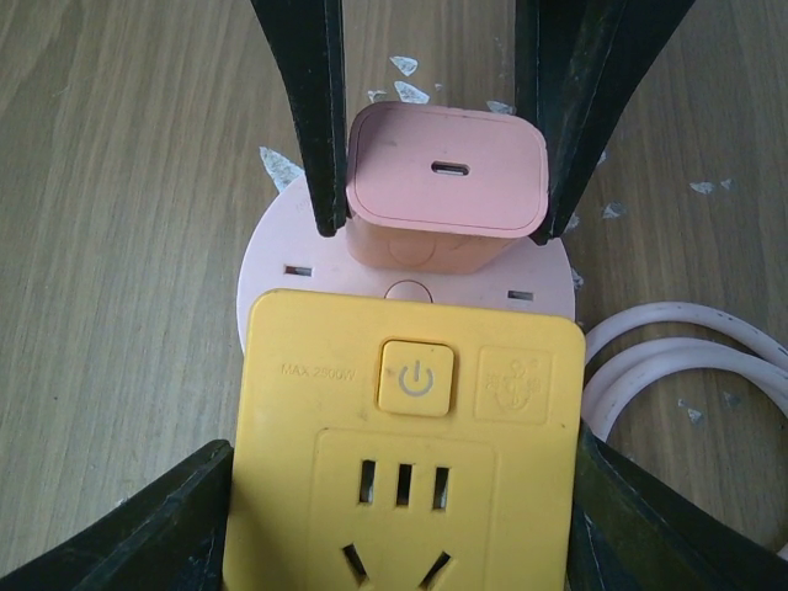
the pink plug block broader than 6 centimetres No.
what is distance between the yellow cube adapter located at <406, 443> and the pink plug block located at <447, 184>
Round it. 5 centimetres.
